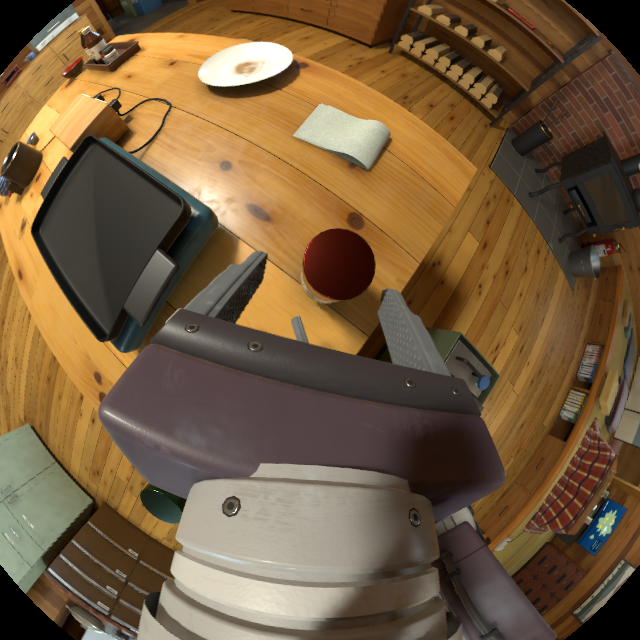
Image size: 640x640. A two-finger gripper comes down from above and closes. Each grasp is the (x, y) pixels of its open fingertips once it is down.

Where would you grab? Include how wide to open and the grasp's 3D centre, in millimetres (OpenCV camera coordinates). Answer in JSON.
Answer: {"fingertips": [[305, 240], [364, 296]], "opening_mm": 90, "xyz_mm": [17, -57, 262]}

